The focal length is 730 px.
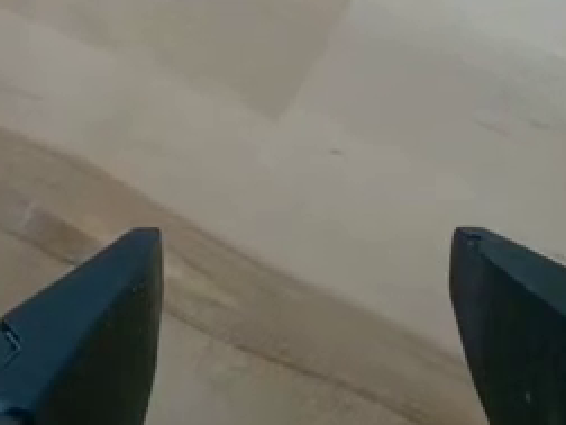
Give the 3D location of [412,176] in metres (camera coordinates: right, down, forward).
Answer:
(0.029, -0.008, 0.168)

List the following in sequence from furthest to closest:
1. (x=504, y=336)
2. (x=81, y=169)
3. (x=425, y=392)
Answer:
(x=81, y=169)
(x=425, y=392)
(x=504, y=336)

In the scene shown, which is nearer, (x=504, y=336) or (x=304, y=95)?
(x=504, y=336)

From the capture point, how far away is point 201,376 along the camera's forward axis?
0.16 meters

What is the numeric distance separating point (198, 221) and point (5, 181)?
5.0 centimetres

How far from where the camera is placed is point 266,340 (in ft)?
0.52

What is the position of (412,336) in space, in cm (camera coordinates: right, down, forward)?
(2.6, 2.5, 15.5)

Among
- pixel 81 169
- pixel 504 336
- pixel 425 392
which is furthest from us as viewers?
pixel 81 169

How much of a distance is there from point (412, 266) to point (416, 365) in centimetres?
2.1

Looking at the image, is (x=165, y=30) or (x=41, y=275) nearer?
(x=41, y=275)

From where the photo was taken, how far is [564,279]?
0.288 ft

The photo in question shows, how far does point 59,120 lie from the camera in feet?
0.60

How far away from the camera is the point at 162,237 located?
0.552 feet

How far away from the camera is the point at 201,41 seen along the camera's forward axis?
187 mm

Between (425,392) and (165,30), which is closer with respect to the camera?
(425,392)

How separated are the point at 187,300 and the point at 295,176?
3.7cm

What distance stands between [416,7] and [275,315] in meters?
0.09

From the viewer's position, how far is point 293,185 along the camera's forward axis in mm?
170

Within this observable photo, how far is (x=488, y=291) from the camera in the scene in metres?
0.09

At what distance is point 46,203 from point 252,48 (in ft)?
0.21

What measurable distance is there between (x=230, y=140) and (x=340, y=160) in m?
0.03

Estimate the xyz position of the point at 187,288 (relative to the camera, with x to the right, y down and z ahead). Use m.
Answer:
(-0.021, 0.017, 0.163)

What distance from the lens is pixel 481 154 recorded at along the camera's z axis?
168 mm
